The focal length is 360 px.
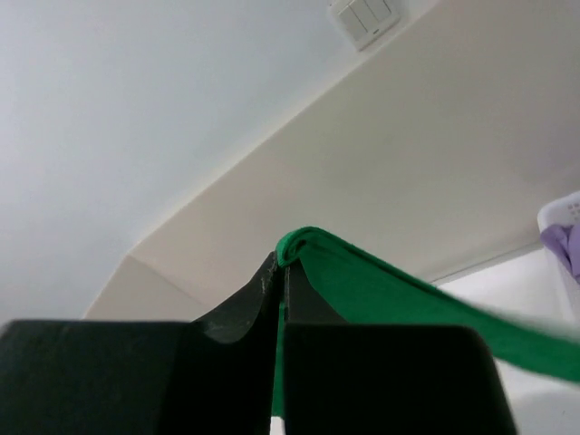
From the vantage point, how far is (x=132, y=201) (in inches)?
36.28

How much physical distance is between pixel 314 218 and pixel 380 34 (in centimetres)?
39.0

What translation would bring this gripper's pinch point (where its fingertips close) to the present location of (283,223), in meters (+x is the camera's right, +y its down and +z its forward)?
(-0.029, 0.001, 0.675)

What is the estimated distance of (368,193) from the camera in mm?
739

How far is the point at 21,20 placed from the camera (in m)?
0.683

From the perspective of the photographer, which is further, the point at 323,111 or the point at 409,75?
the point at 323,111

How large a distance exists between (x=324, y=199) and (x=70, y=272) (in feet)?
3.006

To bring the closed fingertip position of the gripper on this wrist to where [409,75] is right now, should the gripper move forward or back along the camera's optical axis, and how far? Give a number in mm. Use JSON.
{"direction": "forward", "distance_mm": 427}

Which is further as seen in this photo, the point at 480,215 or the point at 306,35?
the point at 480,215

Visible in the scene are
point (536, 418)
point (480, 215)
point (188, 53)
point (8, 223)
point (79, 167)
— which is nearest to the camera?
point (536, 418)

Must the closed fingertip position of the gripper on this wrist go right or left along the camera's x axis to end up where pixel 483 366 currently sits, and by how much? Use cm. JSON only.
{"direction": "right", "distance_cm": 2.3}

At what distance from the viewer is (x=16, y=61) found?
0.730 metres

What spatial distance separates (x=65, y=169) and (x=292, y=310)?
0.995m

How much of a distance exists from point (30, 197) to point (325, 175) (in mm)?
818

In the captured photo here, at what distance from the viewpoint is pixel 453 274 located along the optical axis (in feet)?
2.804

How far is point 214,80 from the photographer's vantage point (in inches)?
27.54

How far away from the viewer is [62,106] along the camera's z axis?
2.546ft

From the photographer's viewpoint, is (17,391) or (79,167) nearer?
(17,391)

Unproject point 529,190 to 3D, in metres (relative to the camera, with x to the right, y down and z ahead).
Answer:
(0.454, -0.047, 0.691)

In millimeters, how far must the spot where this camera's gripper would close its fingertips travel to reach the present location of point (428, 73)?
535

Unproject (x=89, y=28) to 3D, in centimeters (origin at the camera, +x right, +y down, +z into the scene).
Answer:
(-39.9, -35.6, 67.2)

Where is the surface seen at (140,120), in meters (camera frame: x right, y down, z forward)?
(-0.345, -0.208, 0.777)

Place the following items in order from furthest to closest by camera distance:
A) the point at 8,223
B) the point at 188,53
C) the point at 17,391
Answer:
the point at 8,223 → the point at 188,53 → the point at 17,391

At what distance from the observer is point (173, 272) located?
1.015m

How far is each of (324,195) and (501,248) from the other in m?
0.425

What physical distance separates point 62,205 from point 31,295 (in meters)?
0.549

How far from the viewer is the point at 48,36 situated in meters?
0.693
